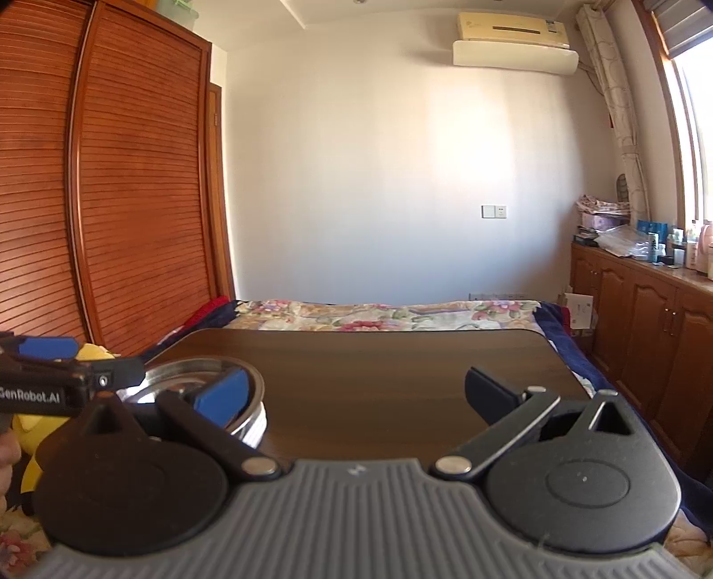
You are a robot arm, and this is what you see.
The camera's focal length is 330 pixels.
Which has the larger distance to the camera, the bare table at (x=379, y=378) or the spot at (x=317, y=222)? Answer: spot at (x=317, y=222)
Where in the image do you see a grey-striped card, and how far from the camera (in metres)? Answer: Not visible.
